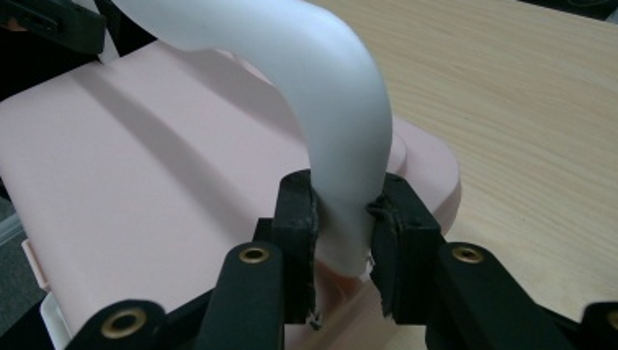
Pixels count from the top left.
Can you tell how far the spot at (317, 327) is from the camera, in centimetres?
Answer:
9.9
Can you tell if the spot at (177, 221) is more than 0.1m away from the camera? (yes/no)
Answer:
Yes.
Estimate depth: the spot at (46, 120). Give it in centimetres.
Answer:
18.9
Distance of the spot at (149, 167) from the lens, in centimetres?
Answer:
16.5
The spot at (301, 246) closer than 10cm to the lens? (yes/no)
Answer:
Yes.
